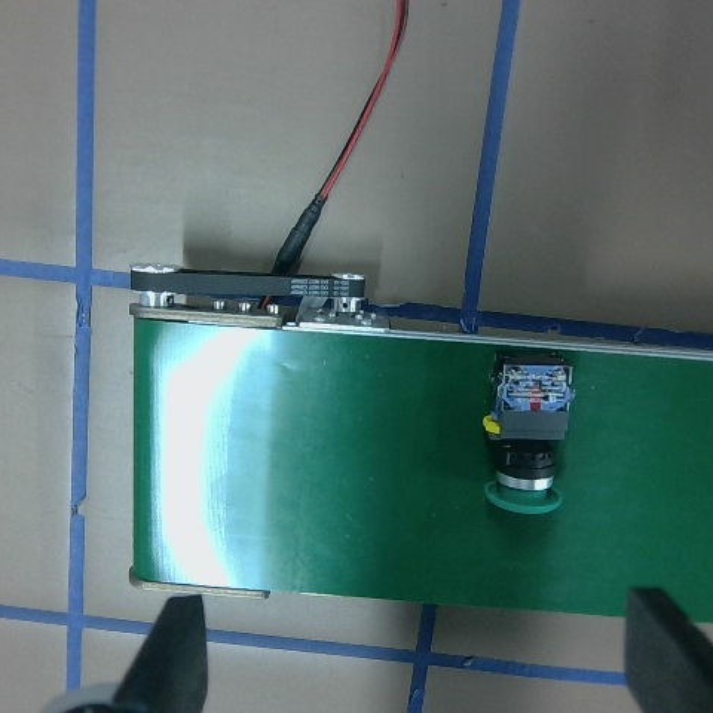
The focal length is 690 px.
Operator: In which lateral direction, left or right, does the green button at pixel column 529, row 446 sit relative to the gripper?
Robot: right
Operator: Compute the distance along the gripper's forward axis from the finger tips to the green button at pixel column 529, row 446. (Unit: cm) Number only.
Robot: 20.3
